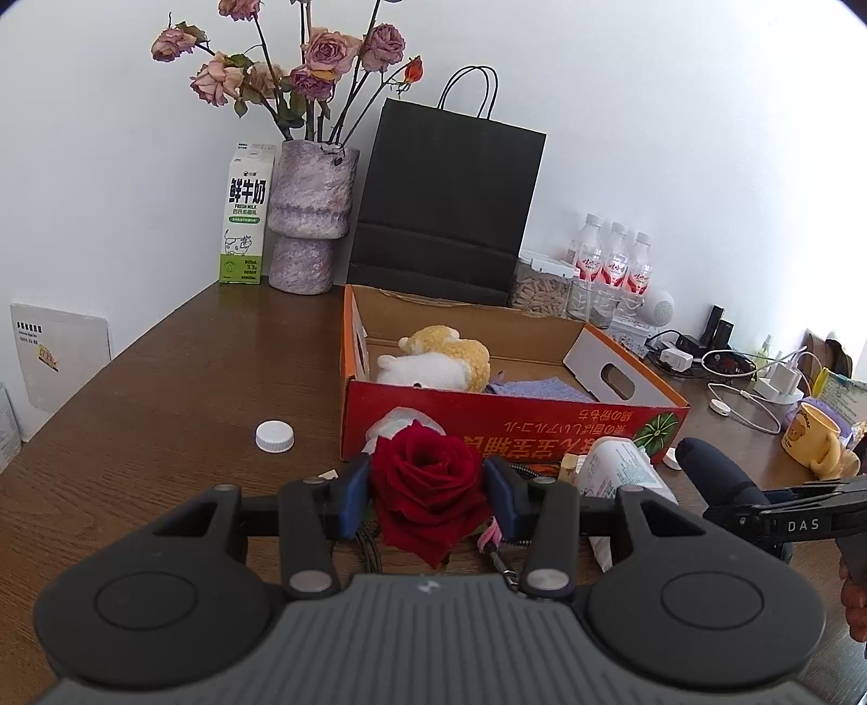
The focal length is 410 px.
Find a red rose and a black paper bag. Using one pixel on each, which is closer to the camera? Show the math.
Red rose: at (426, 475), depth: about 12.6 cm
Black paper bag: at (450, 184), depth: about 56.7 cm
Compare the depths: 12.6 < 56.7
Answer: red rose
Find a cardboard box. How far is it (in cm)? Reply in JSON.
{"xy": [528, 346], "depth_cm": 53.3}
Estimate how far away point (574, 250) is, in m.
0.69
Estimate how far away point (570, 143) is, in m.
0.64
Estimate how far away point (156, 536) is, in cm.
6.1
